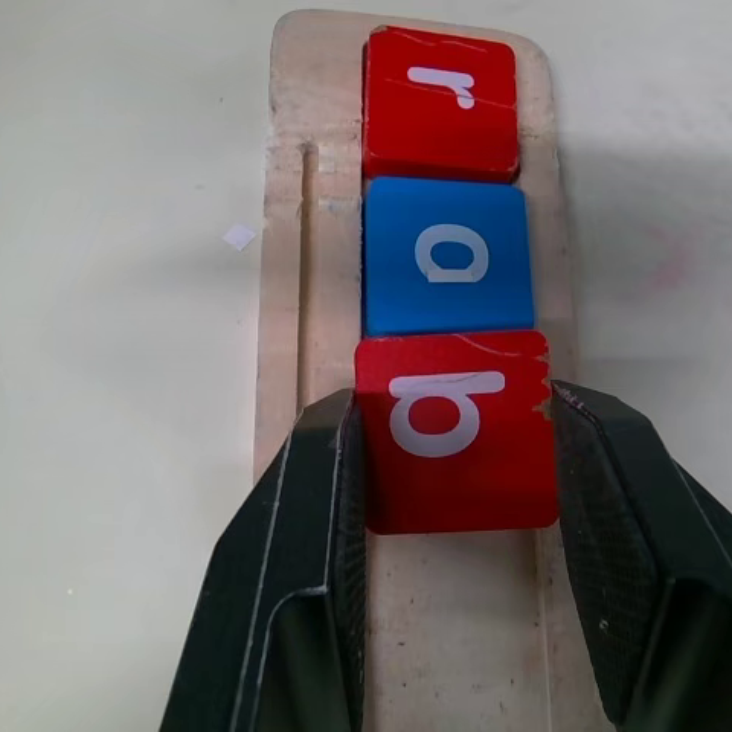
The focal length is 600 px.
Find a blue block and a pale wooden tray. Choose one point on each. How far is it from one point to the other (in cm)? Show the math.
Blue block: pixel (446, 243), depth ≈ 12.1 cm
Pale wooden tray: pixel (476, 647), depth ≈ 11.1 cm
Difference across the image ≈ 7.7 cm
Depth difference = 12.1 − 11.1 = 1.0 cm
Total distance = √(difference across the image² + depth difference²) = √(7.7² + 1.0²) = 7.8 cm
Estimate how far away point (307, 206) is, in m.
0.130
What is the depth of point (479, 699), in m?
0.109
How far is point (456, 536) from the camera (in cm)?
11.5
